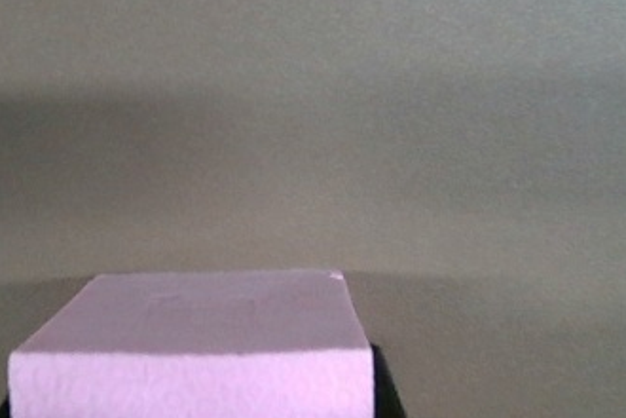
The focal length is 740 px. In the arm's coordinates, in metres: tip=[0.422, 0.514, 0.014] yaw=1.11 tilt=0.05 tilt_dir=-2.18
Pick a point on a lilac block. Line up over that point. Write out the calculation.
Lilac block: pixel (194, 354)
Where the gripper would land: (210, 373)
Offset right in the image: about 0.003 m
Offset up in the image: about 0.027 m
Image right, in the arm's axes = (cos(yaw), sin(yaw)) = (cos(1.11), sin(1.11)) = (0.445, 0.896)
Image up, in the arm's axes = (-sin(yaw), cos(yaw)) = (-0.896, 0.445)
Move = offset right * image right + offset up * image up = 0.003 * (0.445, 0.896) + 0.027 * (-0.896, 0.445) = (-0.023, 0.015) m
Goal = tip + move = (0.422, 0.514) + (-0.023, 0.015) = (0.399, 0.529) m
Length of the move = sqrt((-0.023)^2 + 0.015^2) = 0.027 m
Lined up to begin with (within 0.02 m)? 0.027 >= 0.02, so no
